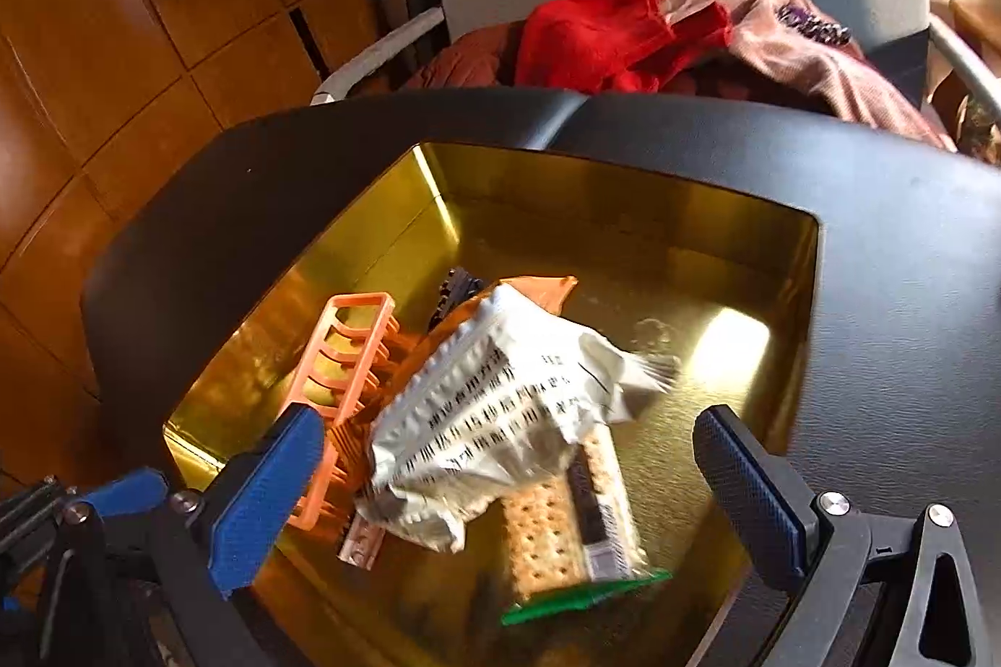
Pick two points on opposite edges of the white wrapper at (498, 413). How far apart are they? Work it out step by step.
True size ≈ 5.6 cm
Opposite edges: (443, 341), (548, 479)
Size in the image = √((548 − 443)² + (479 − 341)²) = 173 px
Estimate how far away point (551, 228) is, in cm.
29.2
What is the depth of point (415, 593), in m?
0.160
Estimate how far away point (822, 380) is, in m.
0.180
